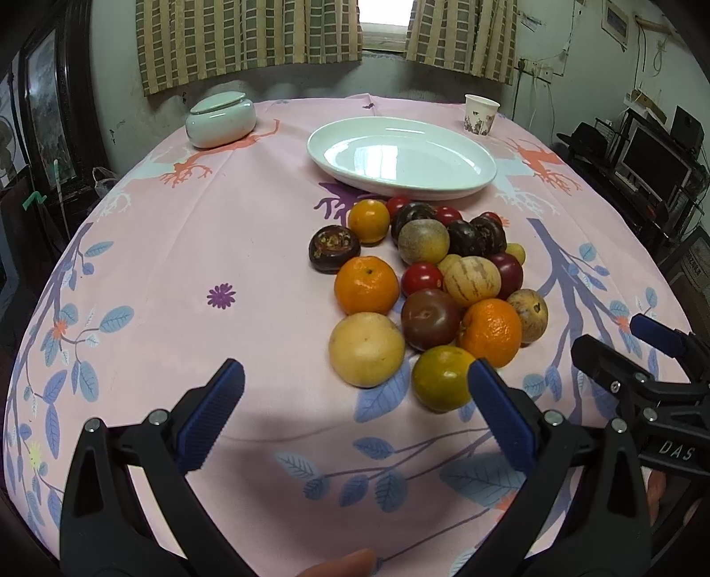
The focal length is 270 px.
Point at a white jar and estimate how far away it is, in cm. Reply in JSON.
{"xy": [225, 117], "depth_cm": 37.0}
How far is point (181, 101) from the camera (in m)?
0.82
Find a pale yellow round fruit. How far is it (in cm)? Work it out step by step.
Location: (366, 347)
Opposite edges: (334, 370), (397, 327)
Span in pixels = sqrt((397 - 334)**2 + (370 - 327)**2) = 76 px
Real span ~ 4.4 cm
Depth = focal length * real span / span in pixels = 270 * 4.4 / 76 = 15.6 cm
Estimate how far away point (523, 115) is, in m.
0.94
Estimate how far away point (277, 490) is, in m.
0.12
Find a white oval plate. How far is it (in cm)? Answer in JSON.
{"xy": [380, 155], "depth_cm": 35.9}
